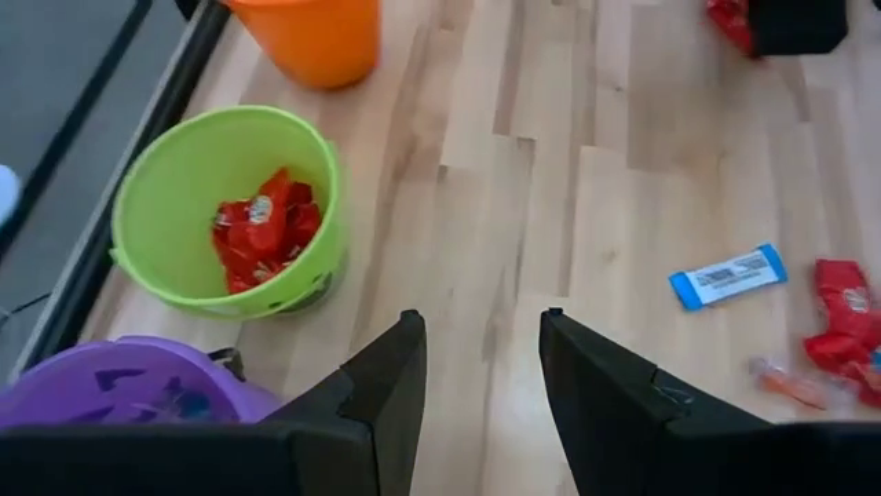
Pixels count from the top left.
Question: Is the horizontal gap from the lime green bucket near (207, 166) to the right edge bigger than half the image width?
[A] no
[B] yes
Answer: [B]

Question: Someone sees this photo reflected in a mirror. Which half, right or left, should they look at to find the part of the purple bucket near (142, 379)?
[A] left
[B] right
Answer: [B]

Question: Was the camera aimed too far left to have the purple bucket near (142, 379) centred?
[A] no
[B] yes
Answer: [A]

